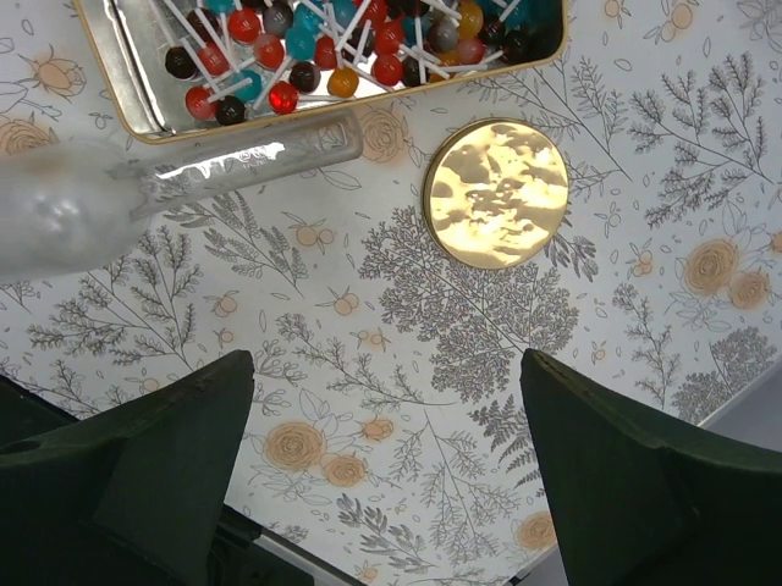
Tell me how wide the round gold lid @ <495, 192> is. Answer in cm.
8.3
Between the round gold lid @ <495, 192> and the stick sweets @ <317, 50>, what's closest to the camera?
stick sweets
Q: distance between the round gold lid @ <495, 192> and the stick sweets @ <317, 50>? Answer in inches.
4.6
